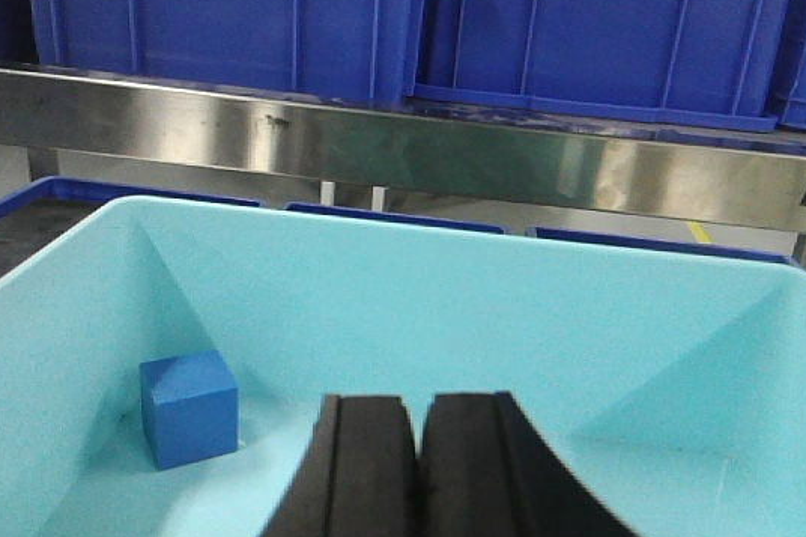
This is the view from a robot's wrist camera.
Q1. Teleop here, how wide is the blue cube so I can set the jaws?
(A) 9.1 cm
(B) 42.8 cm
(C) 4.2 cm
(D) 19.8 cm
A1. C

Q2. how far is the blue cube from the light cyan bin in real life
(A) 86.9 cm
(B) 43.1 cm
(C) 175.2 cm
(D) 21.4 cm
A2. D

